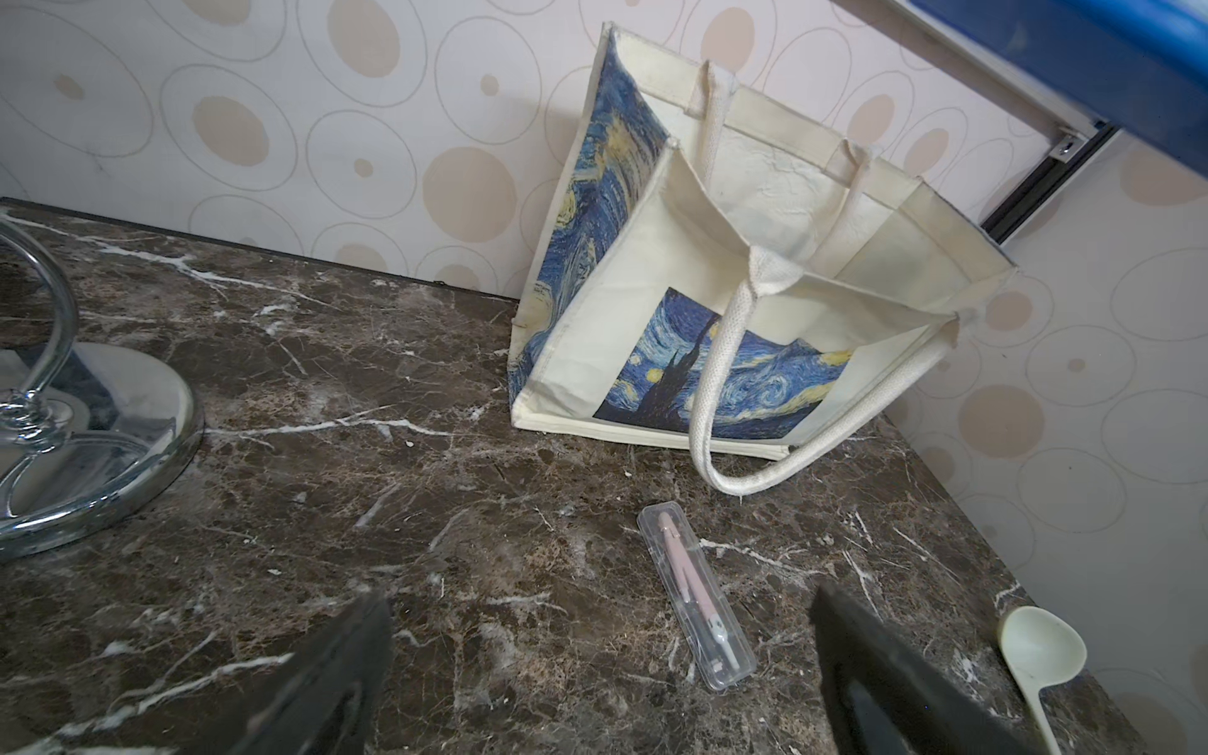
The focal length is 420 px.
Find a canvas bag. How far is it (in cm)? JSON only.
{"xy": [706, 211], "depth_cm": 23.0}
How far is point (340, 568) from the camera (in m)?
0.282
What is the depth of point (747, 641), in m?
0.334
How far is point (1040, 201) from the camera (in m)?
0.620
